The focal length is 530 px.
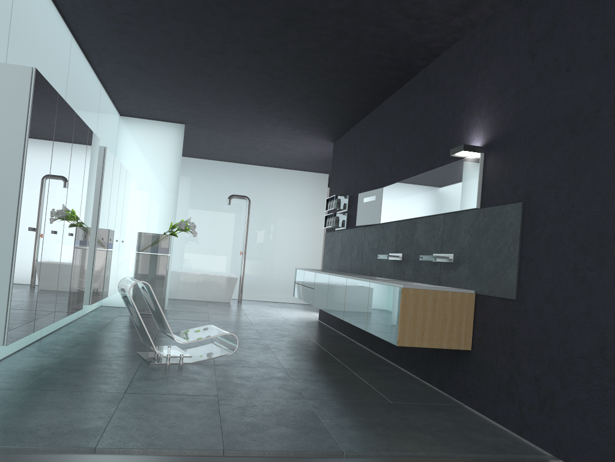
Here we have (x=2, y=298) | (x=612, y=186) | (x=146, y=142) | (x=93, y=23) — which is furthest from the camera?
(x=146, y=142)

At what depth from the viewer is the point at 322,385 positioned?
5.31 meters

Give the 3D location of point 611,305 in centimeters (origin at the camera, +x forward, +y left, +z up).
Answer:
(336, -192, -40)

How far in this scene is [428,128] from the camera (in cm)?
647

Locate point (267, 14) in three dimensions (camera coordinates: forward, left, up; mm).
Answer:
(5647, 424, 2413)

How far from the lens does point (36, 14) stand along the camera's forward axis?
5306 millimetres

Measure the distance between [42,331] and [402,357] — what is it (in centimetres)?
446

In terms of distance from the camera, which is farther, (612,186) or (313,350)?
(313,350)

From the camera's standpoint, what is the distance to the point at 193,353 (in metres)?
6.19

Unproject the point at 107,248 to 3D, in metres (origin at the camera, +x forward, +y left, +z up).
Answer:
(8.27, 3.10, -0.09)

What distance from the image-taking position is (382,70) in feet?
22.9

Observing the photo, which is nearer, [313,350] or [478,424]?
[478,424]

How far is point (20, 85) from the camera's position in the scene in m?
4.22

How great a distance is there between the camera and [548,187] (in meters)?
4.09

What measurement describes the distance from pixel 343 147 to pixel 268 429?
7477 millimetres

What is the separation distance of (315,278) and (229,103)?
131 inches

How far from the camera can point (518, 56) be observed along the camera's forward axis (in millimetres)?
4676

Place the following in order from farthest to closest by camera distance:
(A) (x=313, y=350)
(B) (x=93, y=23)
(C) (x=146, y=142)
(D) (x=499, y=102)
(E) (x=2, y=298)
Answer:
1. (C) (x=146, y=142)
2. (A) (x=313, y=350)
3. (B) (x=93, y=23)
4. (D) (x=499, y=102)
5. (E) (x=2, y=298)

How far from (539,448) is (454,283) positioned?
1.85m

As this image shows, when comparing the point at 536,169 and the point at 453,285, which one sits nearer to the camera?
the point at 536,169

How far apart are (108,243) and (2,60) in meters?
4.06

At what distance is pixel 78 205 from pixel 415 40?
14.0 ft

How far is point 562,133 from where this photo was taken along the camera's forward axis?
13.1 feet
